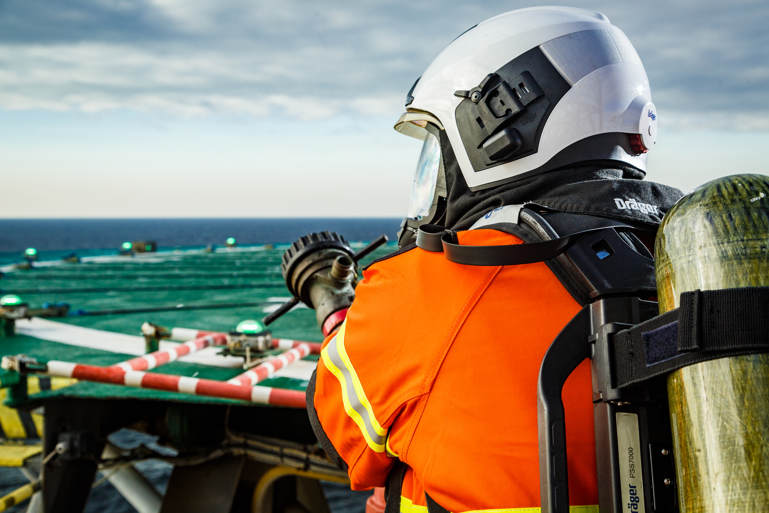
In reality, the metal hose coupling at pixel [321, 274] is 4 inches wide.
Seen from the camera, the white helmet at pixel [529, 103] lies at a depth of 33 inches.
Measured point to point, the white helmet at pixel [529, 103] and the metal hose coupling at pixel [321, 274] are 16 inches apart.
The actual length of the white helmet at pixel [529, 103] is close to 11 inches.
